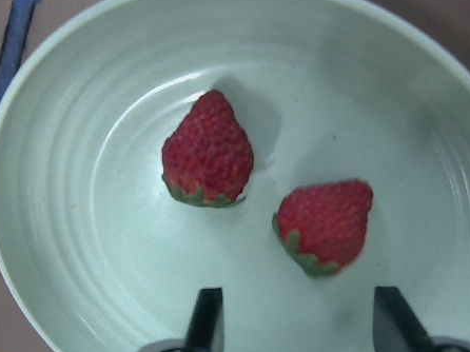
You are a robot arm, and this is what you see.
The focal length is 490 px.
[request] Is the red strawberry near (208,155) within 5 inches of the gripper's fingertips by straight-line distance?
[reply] yes
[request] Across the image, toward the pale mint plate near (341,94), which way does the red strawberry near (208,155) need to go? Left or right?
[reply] right
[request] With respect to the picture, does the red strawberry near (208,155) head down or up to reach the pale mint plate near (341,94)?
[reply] up
